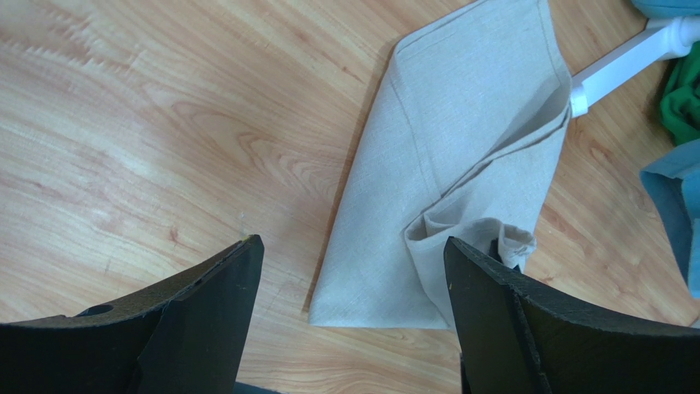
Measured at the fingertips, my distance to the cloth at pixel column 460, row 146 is 20.7 centimeters.
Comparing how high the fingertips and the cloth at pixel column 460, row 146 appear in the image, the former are lower.
